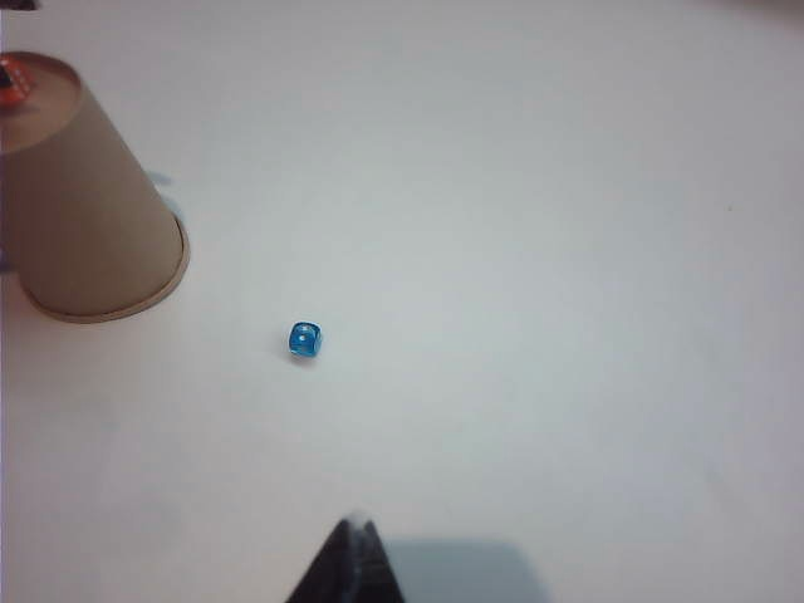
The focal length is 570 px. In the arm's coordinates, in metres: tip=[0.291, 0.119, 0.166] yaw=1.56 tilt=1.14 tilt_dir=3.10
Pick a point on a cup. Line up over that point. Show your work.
Cup: pixel (82, 214)
Spot straight below the gripper: below the image
Offset right in the image: about -0.112 m
Offset up in the image: about 0.122 m
Image right, in the arm's axes = (cos(yaw), sin(yaw)) = (cos(1.56), sin(1.56)) = (0.011, 1.000)
Image up, in the arm's axes = (-sin(yaw), cos(yaw)) = (-1.000, 0.011)
Move = offset right * image right + offset up * image up = -0.112 * (0.011, 1.000) + 0.122 * (-1.000, 0.011) = (-0.123, -0.111) m
Goal = tip + move = (0.291, 0.119) + (-0.123, -0.111) = (0.168, 0.008) m
Length of the move = sqrt((-0.123)^2 + (-0.111)^2) = 0.166 m
Lined up before the move (within 0.02 m)? 0.166 >= 0.02, so no
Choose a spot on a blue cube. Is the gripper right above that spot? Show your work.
Blue cube: pixel (305, 339)
Spot straight below the gripper: below the image
Offset right in the image: about -0.031 m
Offset up in the image: about 0.101 m
Image right, in the arm's axes = (cos(yaw), sin(yaw)) = (cos(1.56), sin(1.56)) = (0.011, 1.000)
Image up, in the arm's axes = (-sin(yaw), cos(yaw)) = (-1.000, 0.011)
Move = offset right * image right + offset up * image up = -0.031 * (0.011, 1.000) + 0.101 * (-1.000, 0.011) = (-0.101, -0.030) m
Goal = tip + move = (0.291, 0.119) + (-0.101, -0.030) = (0.190, 0.089) m
Length of the move = sqrt((-0.101)^2 + (-0.030)^2) = 0.105 m
Lined up (within 0.02 m)? 0.105 >= 0.02, so no
